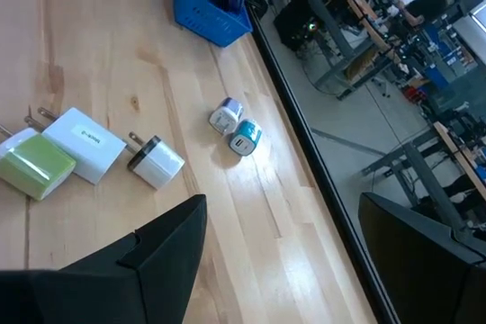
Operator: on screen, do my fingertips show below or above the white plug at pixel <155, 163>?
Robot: below
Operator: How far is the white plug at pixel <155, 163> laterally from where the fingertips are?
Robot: 98 mm to the left
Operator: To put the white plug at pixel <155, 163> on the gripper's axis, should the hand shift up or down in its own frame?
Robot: down
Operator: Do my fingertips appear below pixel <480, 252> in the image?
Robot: no
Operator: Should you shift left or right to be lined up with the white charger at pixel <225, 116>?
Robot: left
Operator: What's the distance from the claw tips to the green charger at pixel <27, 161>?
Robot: roughly 163 mm
